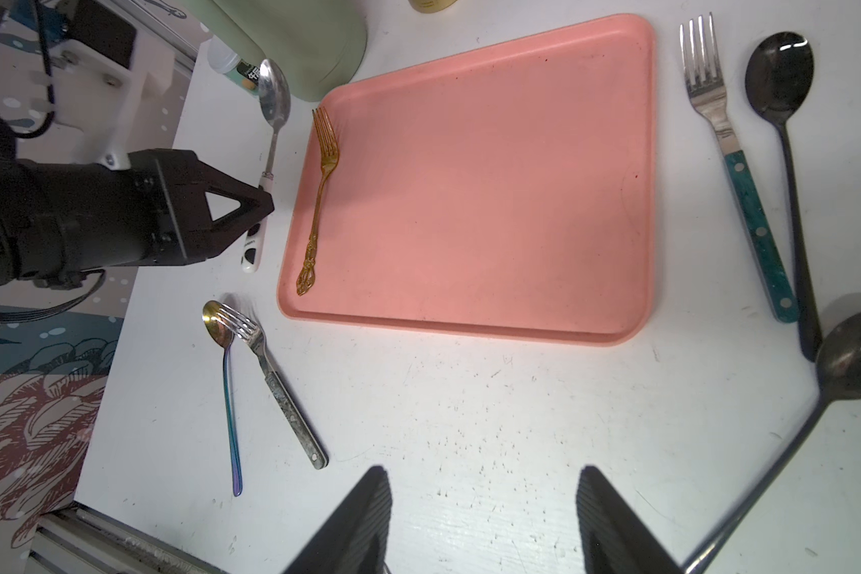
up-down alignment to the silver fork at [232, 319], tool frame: down by 120 mm
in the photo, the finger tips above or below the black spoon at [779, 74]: below
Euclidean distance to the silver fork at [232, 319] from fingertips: 423 mm
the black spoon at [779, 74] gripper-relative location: right by 206 mm, up by 107 mm, forward by 214 mm
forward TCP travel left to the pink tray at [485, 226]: 243 mm
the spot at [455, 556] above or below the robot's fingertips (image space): below
